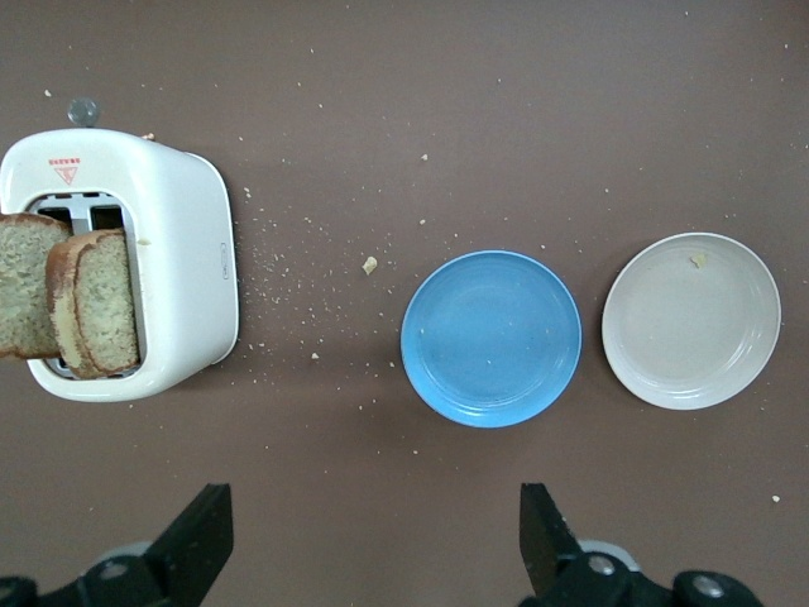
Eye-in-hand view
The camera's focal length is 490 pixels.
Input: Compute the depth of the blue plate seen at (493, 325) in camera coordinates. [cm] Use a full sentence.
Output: The estimated depth of the blue plate seen at (493, 325) from the camera is 55.2 centimetres.
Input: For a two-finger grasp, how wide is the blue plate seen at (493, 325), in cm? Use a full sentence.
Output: Edge to edge, the blue plate seen at (493, 325) spans 19.7 centimetres.
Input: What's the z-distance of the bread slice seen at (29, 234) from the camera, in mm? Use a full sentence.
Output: The camera is separated from the bread slice seen at (29, 234) by 358 millimetres.
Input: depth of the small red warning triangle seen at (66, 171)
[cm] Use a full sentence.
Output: The camera is separated from the small red warning triangle seen at (66, 171) by 37.7 centimetres.
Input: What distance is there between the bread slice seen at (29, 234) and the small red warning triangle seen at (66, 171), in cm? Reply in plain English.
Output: Straight-line distance, the bread slice seen at (29, 234) to the small red warning triangle seen at (66, 171): 5.7 centimetres.
